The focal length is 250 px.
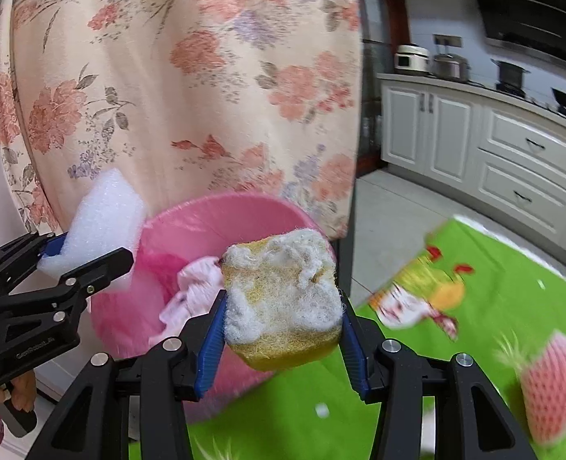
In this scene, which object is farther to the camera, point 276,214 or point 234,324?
point 276,214

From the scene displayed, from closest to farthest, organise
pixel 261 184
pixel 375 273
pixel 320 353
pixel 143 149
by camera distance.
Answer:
1. pixel 320 353
2. pixel 143 149
3. pixel 261 184
4. pixel 375 273

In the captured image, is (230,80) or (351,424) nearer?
(351,424)

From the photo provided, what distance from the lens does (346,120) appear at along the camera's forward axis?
0.51 m

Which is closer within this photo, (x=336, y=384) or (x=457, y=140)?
(x=336, y=384)

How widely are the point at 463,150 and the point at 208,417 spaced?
170.6 centimetres

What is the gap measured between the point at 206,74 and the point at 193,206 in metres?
0.19

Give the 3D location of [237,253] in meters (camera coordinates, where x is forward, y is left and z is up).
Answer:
(0.120, 0.022, -0.011)

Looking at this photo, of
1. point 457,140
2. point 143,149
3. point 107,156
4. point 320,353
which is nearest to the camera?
point 320,353

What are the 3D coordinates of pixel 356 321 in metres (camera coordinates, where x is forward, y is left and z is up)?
(0.090, -0.029, -0.035)

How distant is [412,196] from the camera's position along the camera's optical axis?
1576 millimetres

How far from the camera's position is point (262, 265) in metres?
0.12

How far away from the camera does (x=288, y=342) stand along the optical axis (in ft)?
0.30

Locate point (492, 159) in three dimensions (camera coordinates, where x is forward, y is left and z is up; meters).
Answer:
(1.057, -1.225, 0.423)

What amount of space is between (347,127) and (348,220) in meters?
0.26

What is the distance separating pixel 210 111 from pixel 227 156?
0.08 m

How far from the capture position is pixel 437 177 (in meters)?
1.48

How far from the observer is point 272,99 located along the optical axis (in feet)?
1.32

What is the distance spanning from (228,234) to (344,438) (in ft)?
0.96

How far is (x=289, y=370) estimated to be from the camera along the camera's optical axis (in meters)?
0.20

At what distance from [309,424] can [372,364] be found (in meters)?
0.14

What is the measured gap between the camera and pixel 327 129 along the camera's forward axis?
1.633ft

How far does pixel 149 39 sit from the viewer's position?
0.840ft
